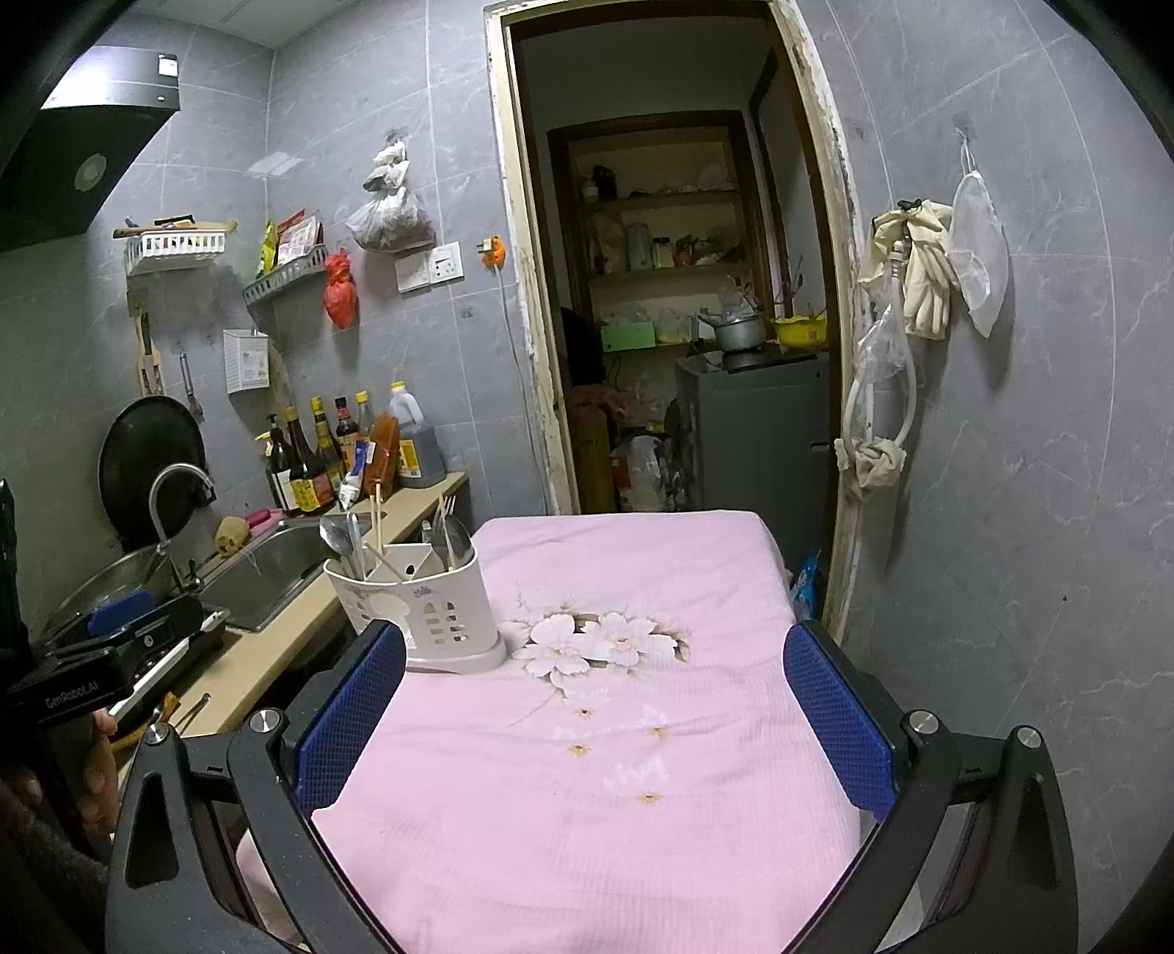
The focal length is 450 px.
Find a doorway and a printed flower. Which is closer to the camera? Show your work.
Doorway: at (613, 150), depth: about 179.6 cm
Printed flower: at (556, 650), depth: about 46.7 cm
Depths: 46.7 < 179.6
Closer: printed flower
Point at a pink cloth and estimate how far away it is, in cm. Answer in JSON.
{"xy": [662, 803], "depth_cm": 27.6}
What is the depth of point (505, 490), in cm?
109.7
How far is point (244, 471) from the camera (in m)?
0.915
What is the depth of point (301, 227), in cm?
82.0
